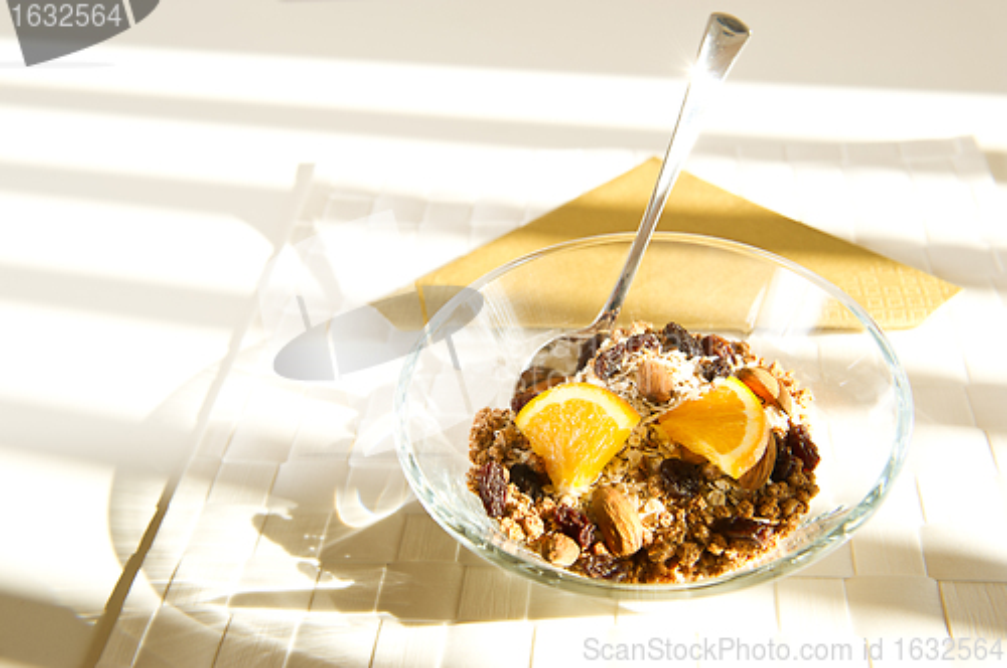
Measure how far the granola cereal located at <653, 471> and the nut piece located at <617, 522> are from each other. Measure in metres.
Around 0.025m.
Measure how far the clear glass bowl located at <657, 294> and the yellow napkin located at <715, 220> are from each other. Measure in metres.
Around 0.071m.
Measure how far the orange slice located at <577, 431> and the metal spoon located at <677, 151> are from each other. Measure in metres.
Around 0.103m.
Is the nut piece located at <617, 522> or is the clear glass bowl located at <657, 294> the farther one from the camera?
The clear glass bowl.
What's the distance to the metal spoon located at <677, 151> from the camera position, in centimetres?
Around 38.0cm.
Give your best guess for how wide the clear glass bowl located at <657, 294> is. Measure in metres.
Around 0.173m.
